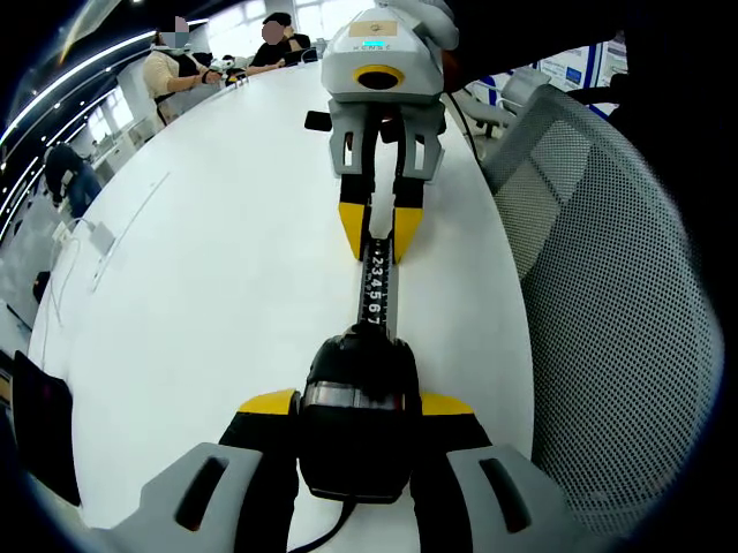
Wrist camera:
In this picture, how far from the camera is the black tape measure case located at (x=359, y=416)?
Approximately 3.1 inches.
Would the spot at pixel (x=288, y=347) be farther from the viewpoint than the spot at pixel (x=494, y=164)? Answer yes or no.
No.
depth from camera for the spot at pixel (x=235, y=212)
Approximately 10.1 inches.
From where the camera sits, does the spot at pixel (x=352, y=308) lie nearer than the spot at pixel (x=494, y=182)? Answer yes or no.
Yes.
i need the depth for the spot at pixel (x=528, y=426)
Approximately 4.9 inches.
